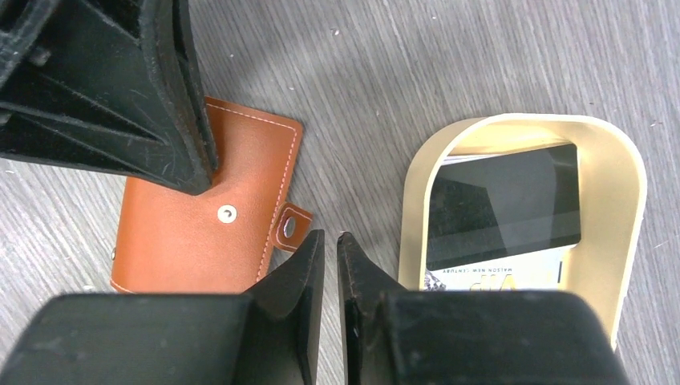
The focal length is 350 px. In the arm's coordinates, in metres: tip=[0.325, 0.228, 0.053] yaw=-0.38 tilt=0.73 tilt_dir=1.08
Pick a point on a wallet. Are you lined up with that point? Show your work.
Wallet: pixel (196, 242)
Where the gripper would land, going straight down: (322, 219)
Gap right in the image: about -0.062 m
Gap up in the image: about -0.006 m
Image right, in the arm's axes = (cos(yaw), sin(yaw)) = (cos(-0.38), sin(-0.38)) = (0.929, -0.371)
Image up, in the arm's axes = (-sin(yaw), cos(yaw)) = (0.371, 0.929)
Move = gap right * image right + gap up * image up = -0.062 * (0.929, -0.371) + (-0.006) * (0.371, 0.929) = (-0.060, 0.017) m
Target = tip + move = (0.325, 0.228) + (-0.060, 0.017) = (0.265, 0.245) m
Distance to move = sqrt((-0.060)^2 + 0.017^2) = 0.062 m
Lined up (within 0.02 m)? 0.062 >= 0.02, so no
